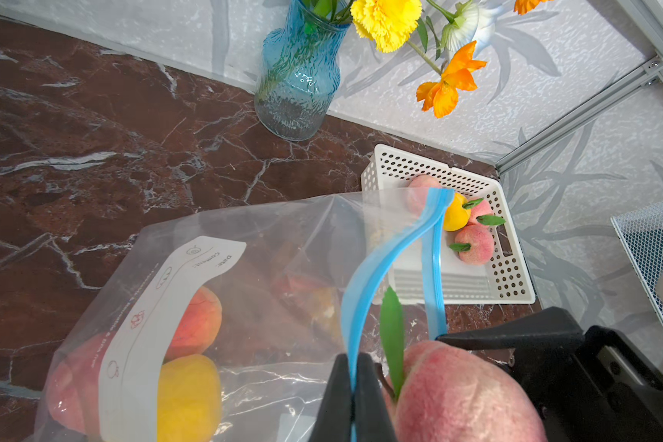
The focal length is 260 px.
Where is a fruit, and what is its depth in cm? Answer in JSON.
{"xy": [474, 240], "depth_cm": 52.0}
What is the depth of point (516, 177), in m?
0.809
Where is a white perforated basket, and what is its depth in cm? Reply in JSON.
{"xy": [497, 282], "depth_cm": 56.0}
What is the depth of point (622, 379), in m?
0.127
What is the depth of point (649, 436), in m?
0.105
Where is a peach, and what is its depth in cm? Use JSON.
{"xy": [464, 408], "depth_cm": 9.6}
